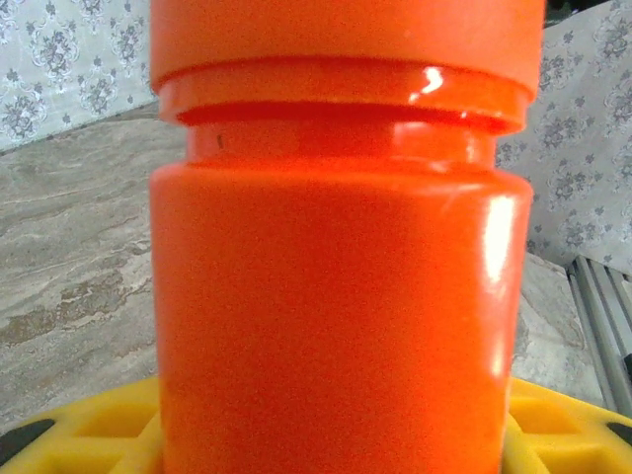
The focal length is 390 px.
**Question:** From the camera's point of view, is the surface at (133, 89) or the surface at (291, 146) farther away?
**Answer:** The surface at (133, 89).

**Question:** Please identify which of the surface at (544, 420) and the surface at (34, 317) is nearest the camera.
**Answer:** The surface at (544, 420).

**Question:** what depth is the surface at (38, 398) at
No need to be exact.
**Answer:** 0.26 metres.

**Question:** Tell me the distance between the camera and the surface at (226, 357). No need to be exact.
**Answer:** 0.05 metres.

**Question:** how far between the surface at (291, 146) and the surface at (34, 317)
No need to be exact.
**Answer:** 0.34 metres.

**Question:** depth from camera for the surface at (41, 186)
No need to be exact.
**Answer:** 0.41 metres.

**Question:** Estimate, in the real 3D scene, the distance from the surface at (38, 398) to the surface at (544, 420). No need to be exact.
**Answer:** 0.30 metres.

